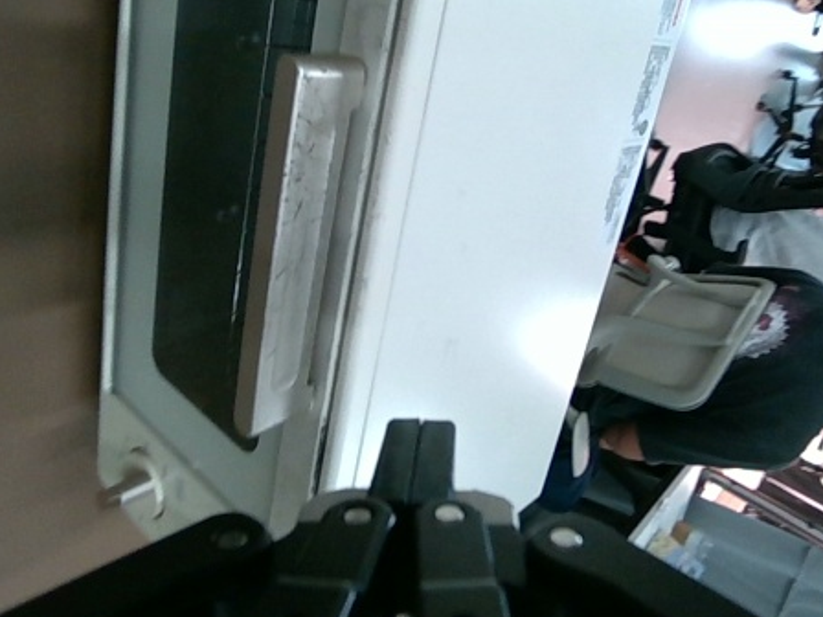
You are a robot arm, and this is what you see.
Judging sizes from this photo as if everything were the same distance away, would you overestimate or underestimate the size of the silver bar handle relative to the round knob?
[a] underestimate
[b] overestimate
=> [b]
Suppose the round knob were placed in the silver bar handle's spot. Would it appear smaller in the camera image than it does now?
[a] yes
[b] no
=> [b]
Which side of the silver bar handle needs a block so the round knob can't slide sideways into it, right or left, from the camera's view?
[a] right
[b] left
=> [b]
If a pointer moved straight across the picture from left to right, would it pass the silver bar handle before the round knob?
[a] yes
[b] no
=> [b]
